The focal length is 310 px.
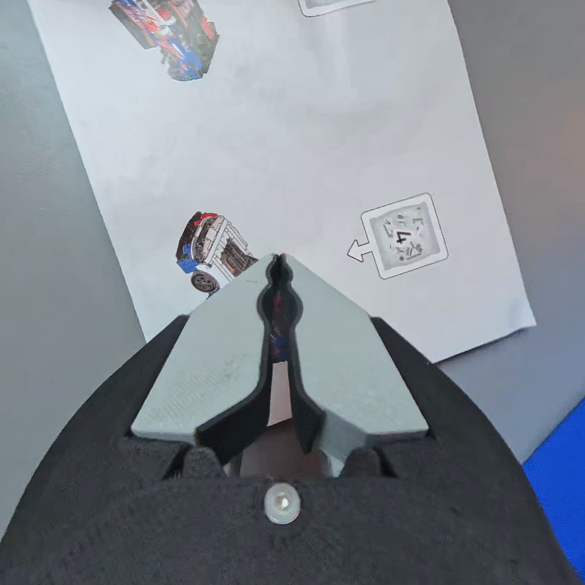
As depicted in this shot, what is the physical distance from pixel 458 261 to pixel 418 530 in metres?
0.147

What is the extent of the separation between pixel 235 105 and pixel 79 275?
108 mm

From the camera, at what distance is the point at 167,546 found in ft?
0.147

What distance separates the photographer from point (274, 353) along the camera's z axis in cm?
15.4

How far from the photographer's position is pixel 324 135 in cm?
15.4

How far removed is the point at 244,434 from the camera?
0.245 ft

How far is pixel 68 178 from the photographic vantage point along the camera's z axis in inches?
5.50

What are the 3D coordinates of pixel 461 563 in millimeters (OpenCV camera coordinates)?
(23, 38, 45)

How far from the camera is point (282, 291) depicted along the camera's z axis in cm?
14.3

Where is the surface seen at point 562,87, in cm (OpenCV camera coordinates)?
(15.0, -11.5, 17.9)

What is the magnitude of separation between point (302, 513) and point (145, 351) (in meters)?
0.055

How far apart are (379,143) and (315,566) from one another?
16.6 cm

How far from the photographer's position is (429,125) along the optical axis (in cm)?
16.3

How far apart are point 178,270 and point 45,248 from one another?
0.060 m

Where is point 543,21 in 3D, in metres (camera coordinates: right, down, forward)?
(0.137, -0.149, 0.176)

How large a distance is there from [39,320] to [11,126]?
0.088 m

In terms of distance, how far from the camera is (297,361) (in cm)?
8.0

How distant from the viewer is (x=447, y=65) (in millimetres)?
164
